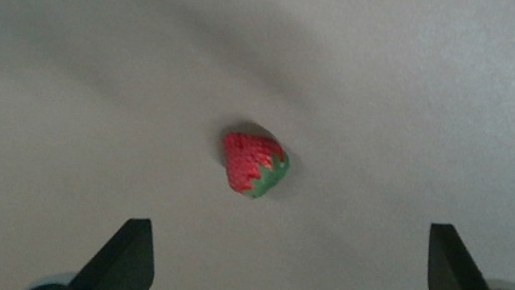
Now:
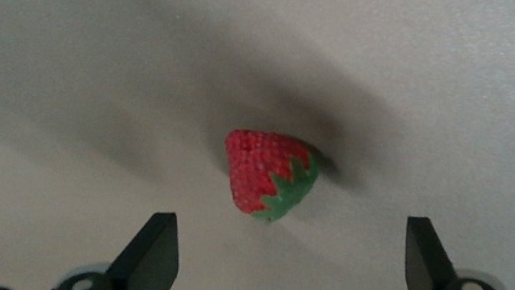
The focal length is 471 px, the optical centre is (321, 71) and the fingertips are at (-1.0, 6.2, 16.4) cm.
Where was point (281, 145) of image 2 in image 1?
[265, 144]
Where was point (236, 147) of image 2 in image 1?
[232, 145]
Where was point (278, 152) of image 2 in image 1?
[262, 149]
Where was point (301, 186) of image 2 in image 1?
[278, 172]
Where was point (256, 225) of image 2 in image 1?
[244, 200]
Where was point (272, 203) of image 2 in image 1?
[257, 184]
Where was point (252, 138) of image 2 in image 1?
[243, 139]
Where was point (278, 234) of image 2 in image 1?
[259, 207]
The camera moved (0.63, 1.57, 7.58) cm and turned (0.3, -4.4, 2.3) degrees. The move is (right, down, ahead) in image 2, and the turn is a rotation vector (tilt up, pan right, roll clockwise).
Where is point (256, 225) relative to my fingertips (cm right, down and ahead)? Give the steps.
Same point in image 1: (244, 200)
Lens distortion: small
With the camera's turn undone = (244, 200) rotated by (-0.3, 4.4, -2.3) degrees = (286, 204)
Shift in x = 286 - 256 = 30 px
Pixels from centre = 286 - 321 = -35 px
Depth = (focal length * move right - pixels from centre * move ahead) / shift = (471 * 0.63 - (-35) * 7.58) / 30 = (296.73 - (-265.3)) / 30 = 562.03 / 30 = 18.7 cm
Right of the camera = (x - centre x) * depth / focal length = (256 - 321) * 18.7 / 471 = -2.6 cm
Down from the camera = (y - centre y) * depth / focal length = (225 - 71) * 18.7 / 471 = 6.1 cm
From the fingertips = (right, down, depth) - fingertips = (-2.6, 6.1, 18.7) - (-1.0, 6.2, 16.4) = (-1.6, -0.1, 2.3) cm
Between the fingers? no
